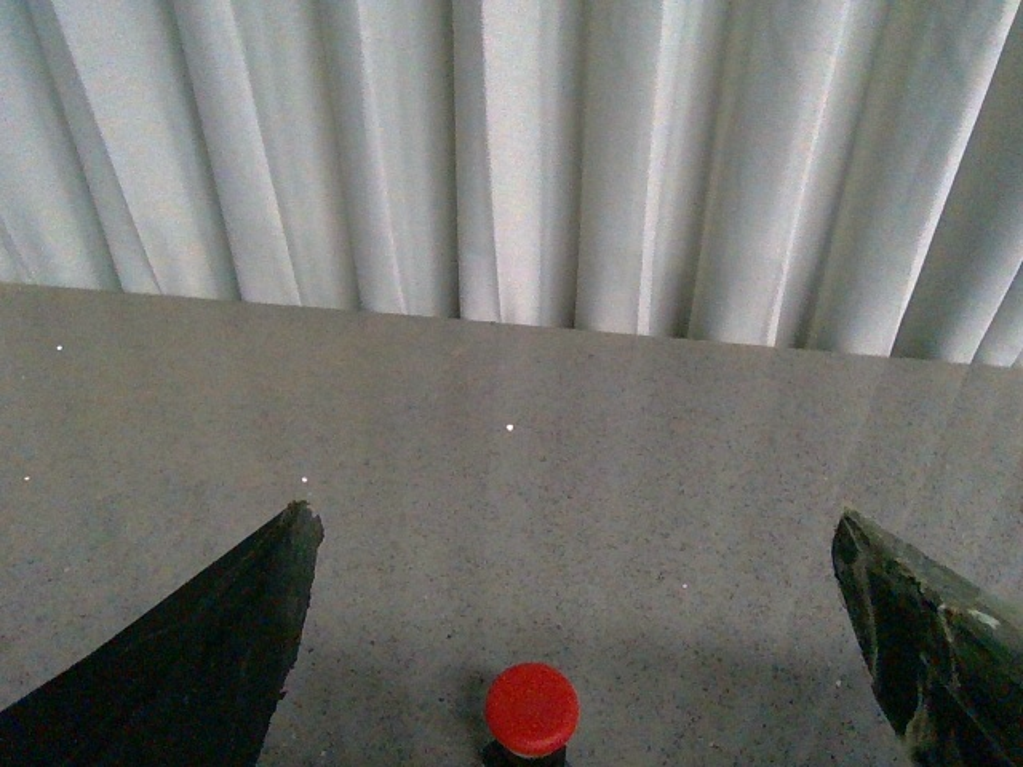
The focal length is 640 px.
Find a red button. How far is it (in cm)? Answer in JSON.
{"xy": [531, 710], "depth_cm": 25.0}
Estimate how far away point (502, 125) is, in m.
0.583
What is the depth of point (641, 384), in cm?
60.8
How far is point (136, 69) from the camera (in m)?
0.605
